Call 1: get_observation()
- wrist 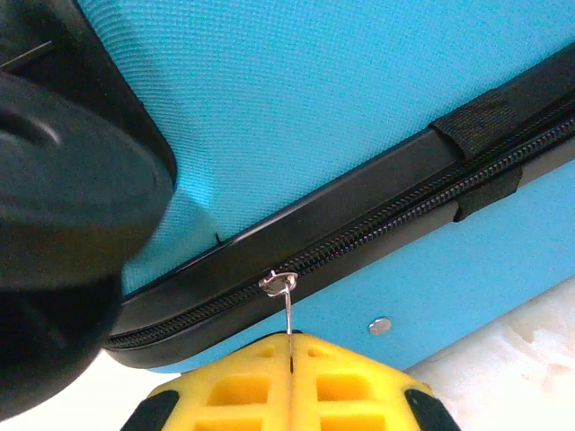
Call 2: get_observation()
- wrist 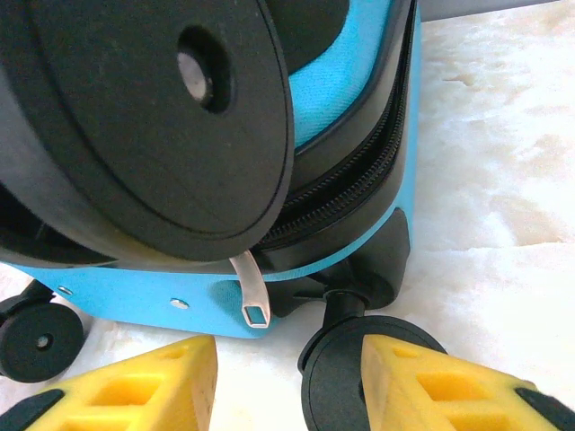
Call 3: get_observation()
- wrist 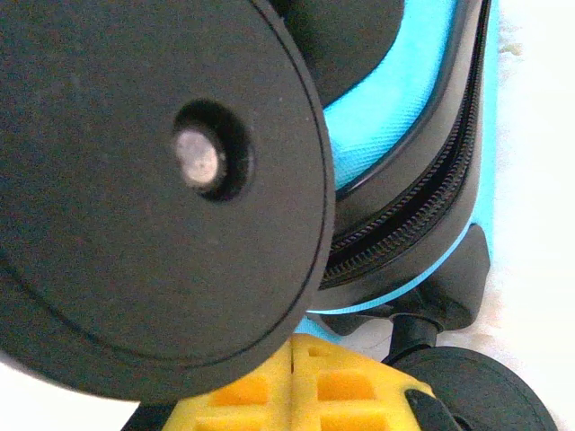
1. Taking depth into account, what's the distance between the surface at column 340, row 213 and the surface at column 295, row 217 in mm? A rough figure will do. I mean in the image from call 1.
13
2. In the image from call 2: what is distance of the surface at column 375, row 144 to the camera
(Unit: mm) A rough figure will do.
114
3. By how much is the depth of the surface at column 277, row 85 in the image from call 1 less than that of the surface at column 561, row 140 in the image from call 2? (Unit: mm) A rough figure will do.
134
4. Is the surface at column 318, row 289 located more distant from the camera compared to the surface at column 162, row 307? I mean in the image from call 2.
Nope
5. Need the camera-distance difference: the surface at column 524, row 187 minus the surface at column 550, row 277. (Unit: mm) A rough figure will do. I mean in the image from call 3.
35
